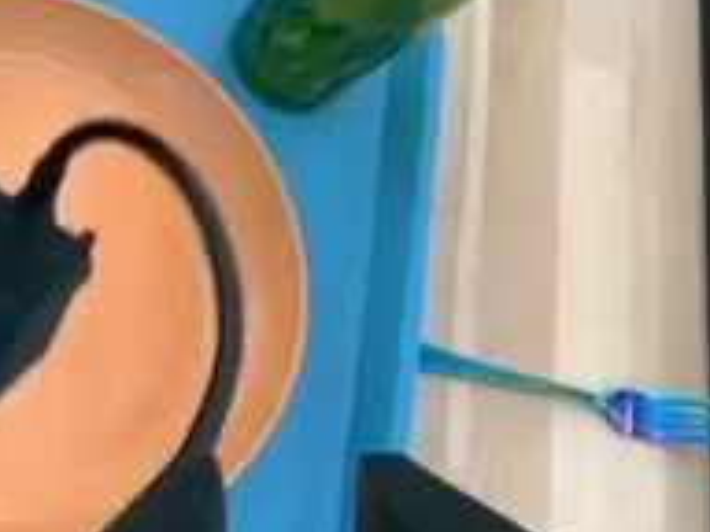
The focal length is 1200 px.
nearer the camera? pixel (260, 223) or pixel (386, 120)
=> Pixel (260, 223).
What is the depth separation between pixel (1, 9) and pixel (301, 190), the farther of the two?
=> Approx. 0.078 m.
Which lies at the greater depth: pixel (360, 349) or pixel (83, 363)?
=> Pixel (360, 349).
For the log: distance between pixel (386, 120) and pixel (301, 190)?
=> Approx. 0.068 m.
